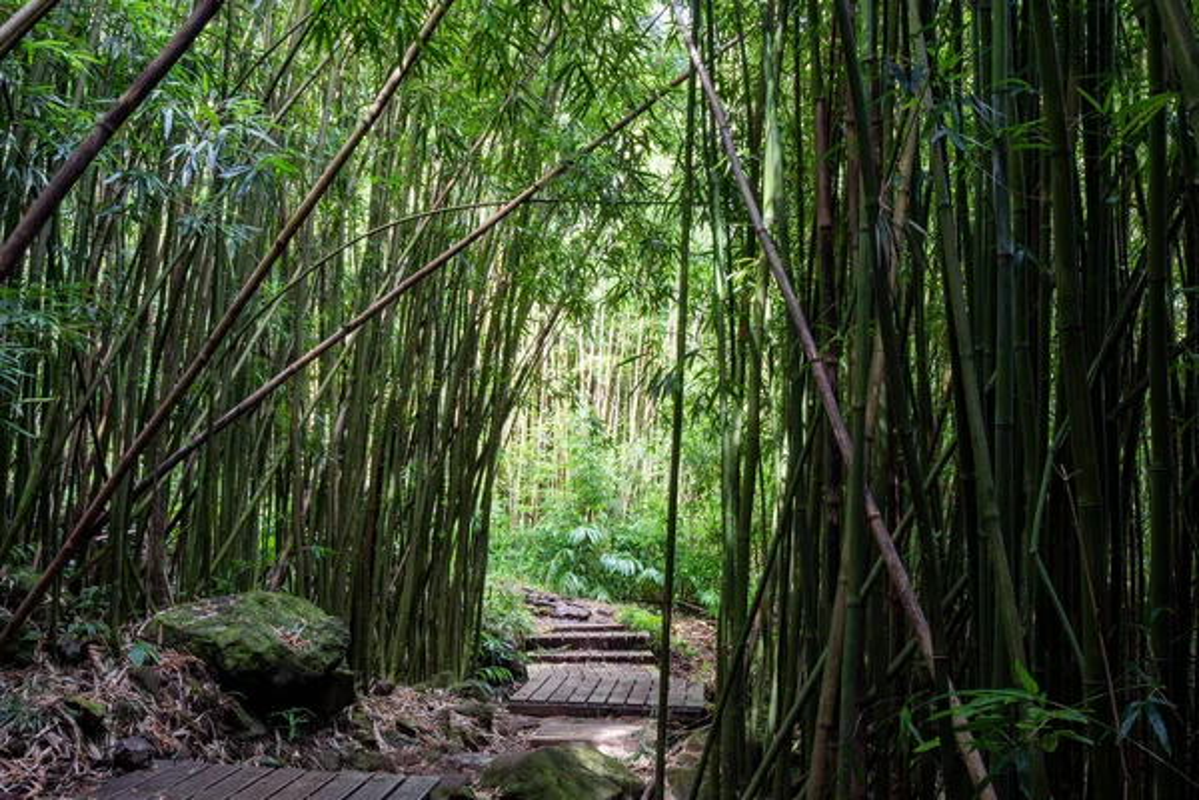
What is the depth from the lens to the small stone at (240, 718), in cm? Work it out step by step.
Edges: (220, 701), (262, 738)
Physical span across the view ≈ 16.6 cm
Span in pixels = √((262 - 220)² + (738 - 701)²) = 56 px
Focal length ≈ 930 px
Depth = focal length × physical span / span in pixels = 930 × 16.6 / 56 = 275.7 cm
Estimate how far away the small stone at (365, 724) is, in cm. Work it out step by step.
Edges: (357, 704), (370, 748)
Physical span across the view ≈ 15.5 cm
Span in pixels = √((370 - 357)² + (748 - 704)²) = 46 px
Depth = focal length × physical span / span in pixels = 930 × 15.5 / 46 = 313.4 cm
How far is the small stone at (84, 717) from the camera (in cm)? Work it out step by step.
Edges: (73, 694), (100, 734)
Physical span across the view ≈ 12.0 cm
Span in pixels = √((100 - 73)² + (734 - 694)²) = 48 px
Depth = focal length × physical span / span in pixels = 930 × 12.0 / 48 = 232.5 cm
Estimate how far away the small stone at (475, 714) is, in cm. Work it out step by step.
Edges: (455, 705), (492, 728)
Physical span across the view ≈ 17.3 cm
Span in pixels = √((492 - 455)² + (728 - 705)²) = 44 px
Depth = focal length × physical span / span in pixels = 930 × 17.3 / 44 = 365.7 cm
